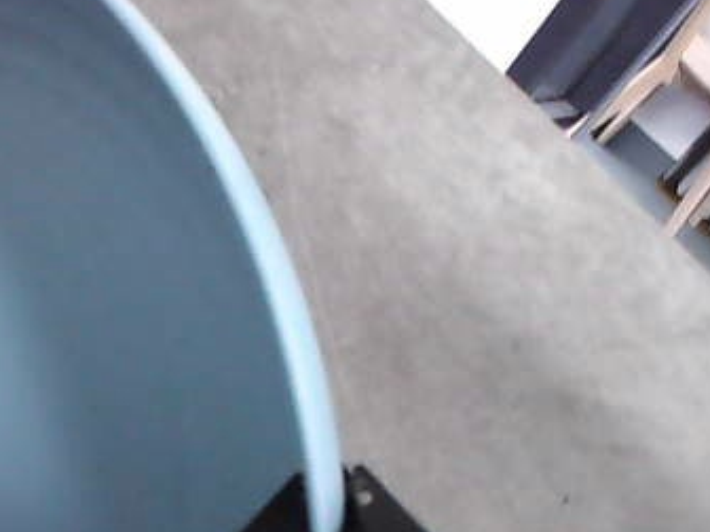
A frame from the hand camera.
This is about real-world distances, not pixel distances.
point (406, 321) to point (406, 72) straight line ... 29 cm
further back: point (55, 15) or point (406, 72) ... point (406, 72)
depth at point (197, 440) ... 15 cm
